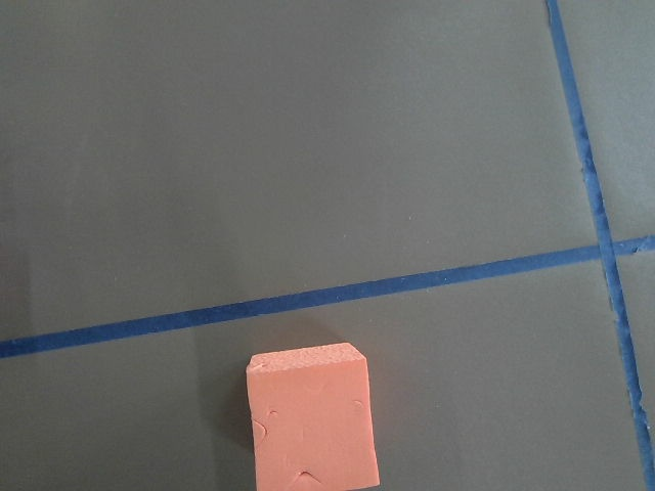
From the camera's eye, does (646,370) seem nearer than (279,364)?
No

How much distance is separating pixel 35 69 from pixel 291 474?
0.902 ft

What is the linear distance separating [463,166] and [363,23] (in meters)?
0.11

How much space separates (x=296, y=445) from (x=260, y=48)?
0.23 meters

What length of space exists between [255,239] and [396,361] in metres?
0.12

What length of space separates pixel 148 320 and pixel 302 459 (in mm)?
124

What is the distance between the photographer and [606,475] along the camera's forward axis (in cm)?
29.9

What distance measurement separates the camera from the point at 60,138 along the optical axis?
284mm

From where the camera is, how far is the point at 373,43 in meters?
0.31

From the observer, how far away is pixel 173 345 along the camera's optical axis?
0.923 ft

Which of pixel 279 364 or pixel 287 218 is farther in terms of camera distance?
pixel 287 218

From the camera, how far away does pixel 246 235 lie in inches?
11.44

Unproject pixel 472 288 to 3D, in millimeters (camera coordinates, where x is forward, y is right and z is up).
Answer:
(301, 92, -26)

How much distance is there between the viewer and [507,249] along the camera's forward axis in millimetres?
305

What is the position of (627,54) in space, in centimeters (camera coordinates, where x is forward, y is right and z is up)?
(32.3, 20.5, 13.2)

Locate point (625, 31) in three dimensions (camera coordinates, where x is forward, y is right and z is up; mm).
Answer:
(324, 205, 149)

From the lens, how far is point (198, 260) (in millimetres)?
287

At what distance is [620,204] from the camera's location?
0.32 metres

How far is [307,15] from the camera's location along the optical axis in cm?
30.5

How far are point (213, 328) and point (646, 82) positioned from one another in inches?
13.03

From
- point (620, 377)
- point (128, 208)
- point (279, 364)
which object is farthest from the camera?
point (620, 377)

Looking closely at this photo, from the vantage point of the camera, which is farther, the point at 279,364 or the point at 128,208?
the point at 128,208

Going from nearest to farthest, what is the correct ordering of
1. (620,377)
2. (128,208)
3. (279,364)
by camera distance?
(279,364) < (128,208) < (620,377)
